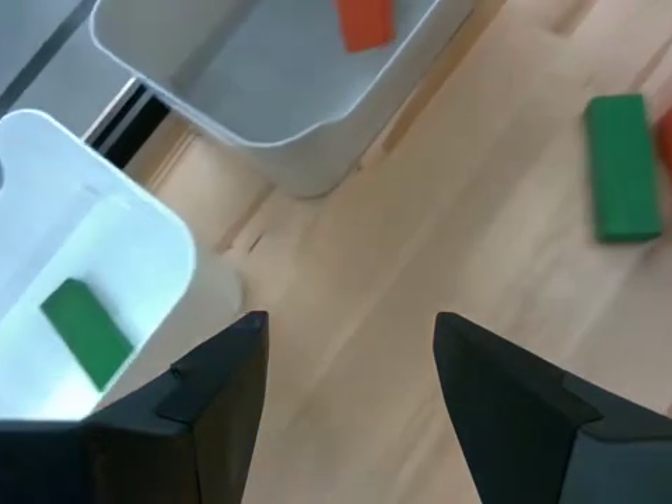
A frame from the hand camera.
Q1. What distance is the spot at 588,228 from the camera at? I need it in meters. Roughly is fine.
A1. Maybe 0.23 m.

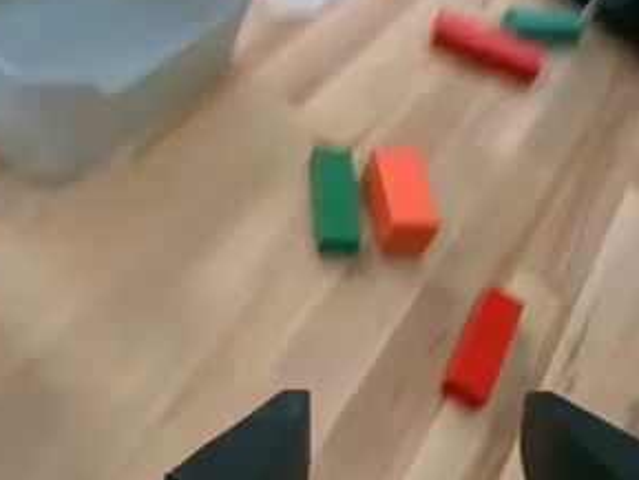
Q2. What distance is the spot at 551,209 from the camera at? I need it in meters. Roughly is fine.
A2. Maybe 0.49 m.

